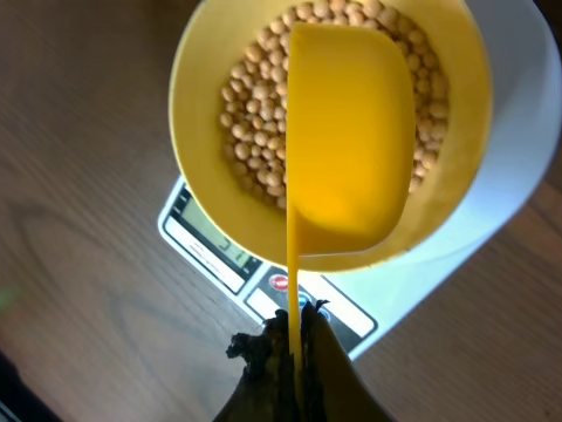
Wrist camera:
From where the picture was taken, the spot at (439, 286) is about 217 mm away.
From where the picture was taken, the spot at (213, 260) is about 244 mm away.
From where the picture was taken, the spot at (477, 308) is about 212 mm away.
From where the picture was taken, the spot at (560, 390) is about 208 mm away.
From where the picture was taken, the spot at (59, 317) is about 332 mm away.
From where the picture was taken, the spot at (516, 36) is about 146 mm away.
